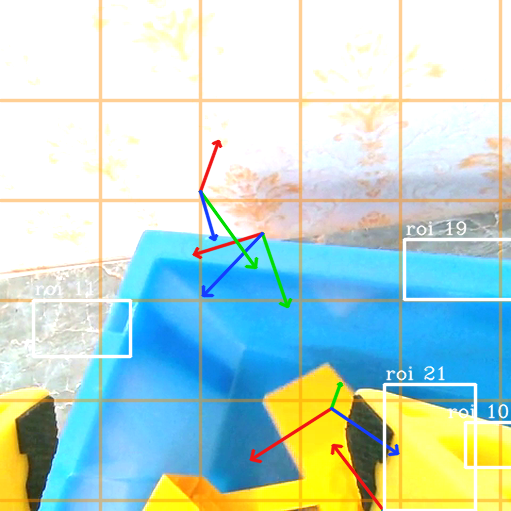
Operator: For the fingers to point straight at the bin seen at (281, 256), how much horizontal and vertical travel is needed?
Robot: 3 cm right and 1 cm up to line up with the bin seen at (281, 256).
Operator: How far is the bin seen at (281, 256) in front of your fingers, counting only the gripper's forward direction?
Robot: The bin seen at (281, 256): 6 cm.
